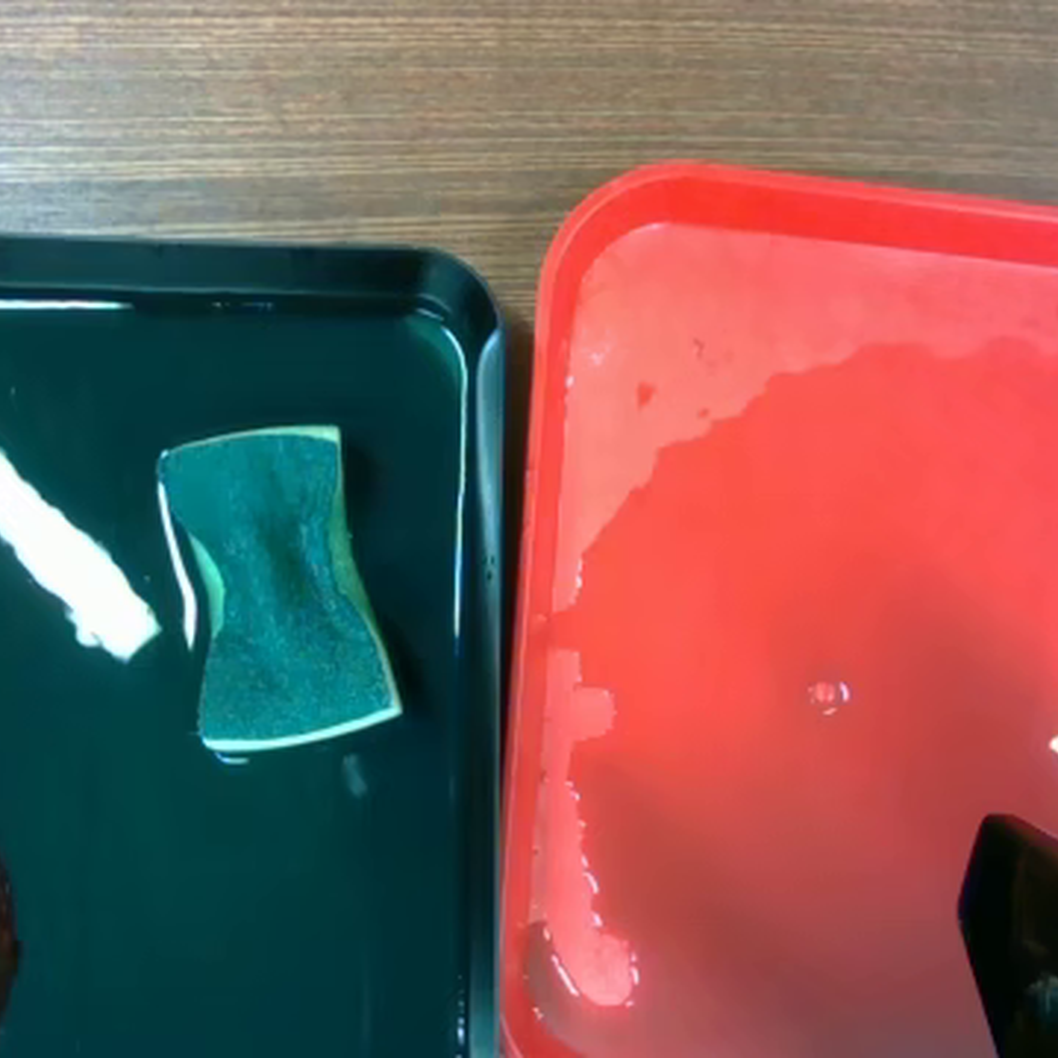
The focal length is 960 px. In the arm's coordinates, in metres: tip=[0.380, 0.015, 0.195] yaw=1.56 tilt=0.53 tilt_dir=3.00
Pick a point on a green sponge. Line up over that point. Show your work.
Green sponge: pixel (295, 671)
Going straight down, the gripper lands at: (439, 684)
Gap right in the image: about -0.041 m
Gap up in the image: about 0.007 m
Image right, in the arm's axes = (cos(yaw), sin(yaw)) = (cos(1.56), sin(1.56)) = (0.011, 1.000)
Image up, in the arm's axes = (-sin(yaw), cos(yaw)) = (-1.000, 0.011)
Move = gap right * image right + gap up * image up = -0.041 * (0.011, 1.000) + 0.007 * (-1.000, 0.011) = (-0.007, -0.041) m
Target = tip + move = (0.380, 0.015) + (-0.007, -0.041) = (0.373, -0.026) m
Length of the move = sqrt((-0.007)^2 + (-0.041)^2) = 0.042 m
Already lined up (within 0.02 m)? 0.042 >= 0.02, so no
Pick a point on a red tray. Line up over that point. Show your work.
Red tray: pixel (974, 556)
Going straight down, the gripper lands at: (439, 684)
Gap right in the image: about 0.179 m
Gap up in the image: about 0.042 m
Image right, in the arm's axes = (cos(yaw), sin(yaw)) = (cos(1.56), sin(1.56)) = (0.011, 1.000)
Image up, in the arm's axes = (-sin(yaw), cos(yaw)) = (-1.000, 0.011)
Move = gap right * image right + gap up * image up = 0.179 * (0.011, 1.000) + 0.042 * (-1.000, 0.011) = (-0.040, 0.179) m
Target = tip + move = (0.380, 0.015) + (-0.040, 0.179) = (0.340, 0.194) m
Length of the move = sqrt((-0.040)^2 + 0.179^2) = 0.183 m
Already lined up (within 0.02 m)? 0.183 >= 0.02, so no
